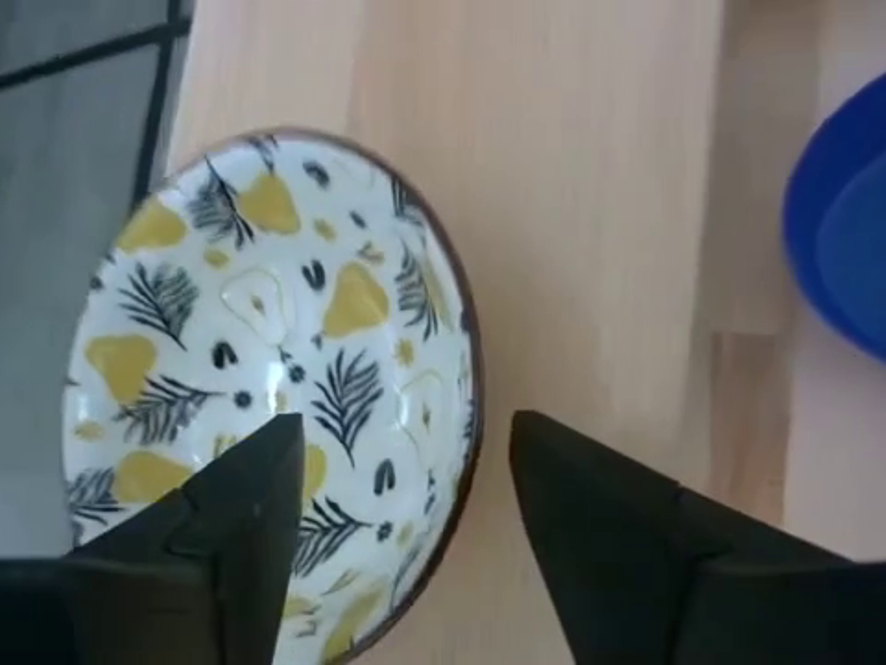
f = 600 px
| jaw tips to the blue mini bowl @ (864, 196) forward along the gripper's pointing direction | 153 mm |
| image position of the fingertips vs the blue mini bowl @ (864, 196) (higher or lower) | lower |
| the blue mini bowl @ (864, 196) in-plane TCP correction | right: 197 mm, up: 27 mm |
